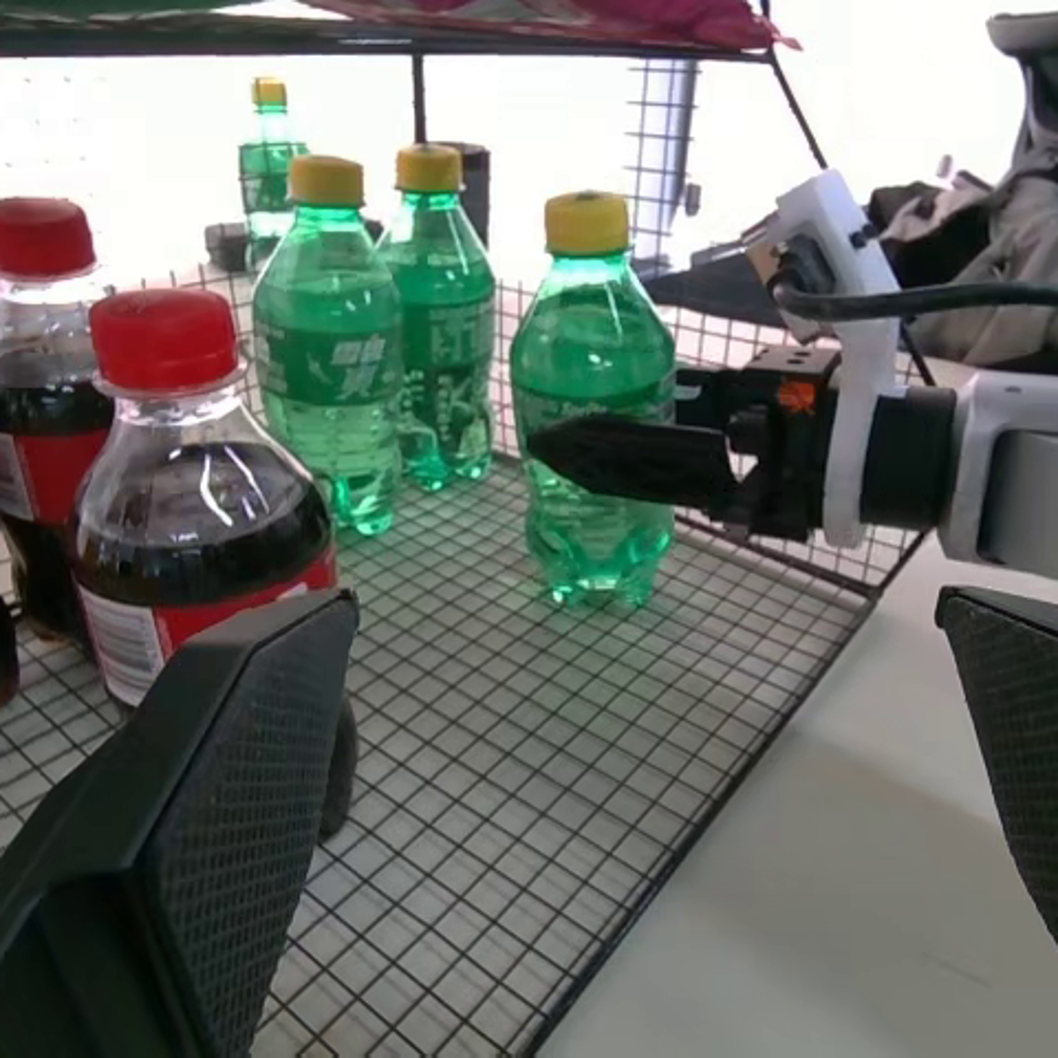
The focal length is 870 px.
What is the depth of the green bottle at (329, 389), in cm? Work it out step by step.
Real size ≈ 14.7 cm
Endpoints: (321, 157), (334, 516)
Size in the image = √((334 − 321)² + (516 − 157)²) = 359 px
Distance = focal length × real size / size in the image = 870 × 14.7 / 359 = 35.6 cm
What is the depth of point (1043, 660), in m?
0.081
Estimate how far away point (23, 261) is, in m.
0.257
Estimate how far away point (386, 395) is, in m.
0.365
